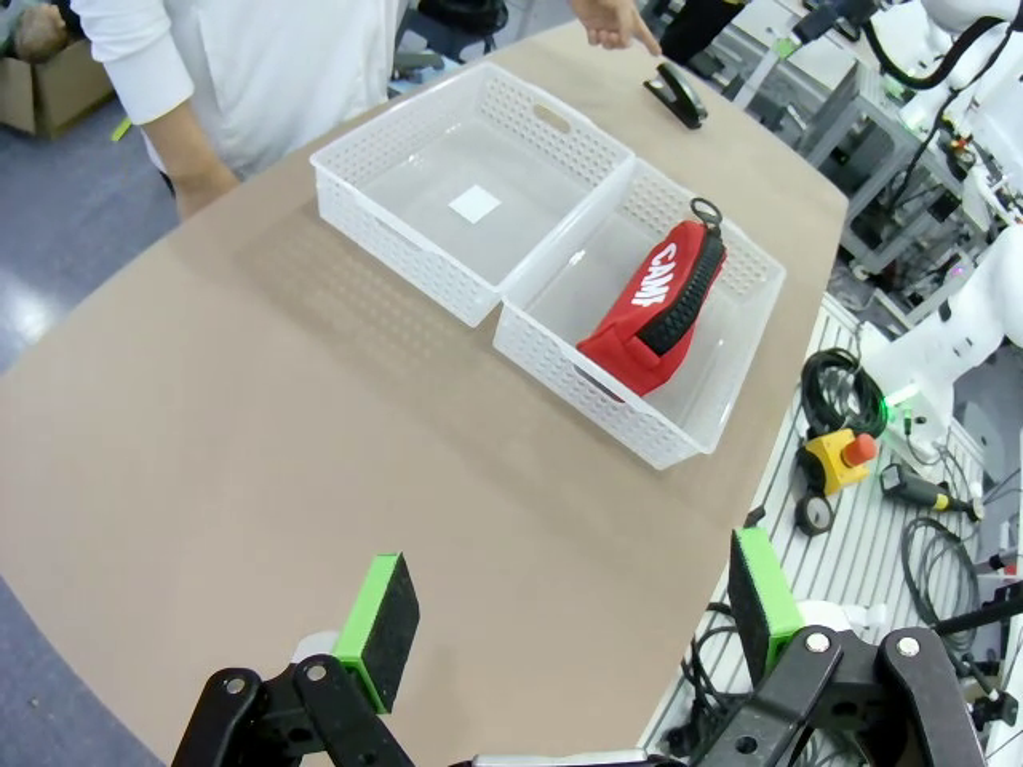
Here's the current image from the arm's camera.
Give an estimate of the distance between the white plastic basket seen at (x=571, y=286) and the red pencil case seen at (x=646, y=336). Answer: 14.0 centimetres.
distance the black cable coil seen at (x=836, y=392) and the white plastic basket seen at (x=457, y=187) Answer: 65.5 centimetres.
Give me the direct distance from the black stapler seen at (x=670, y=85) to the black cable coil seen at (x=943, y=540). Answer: 88.4 centimetres.
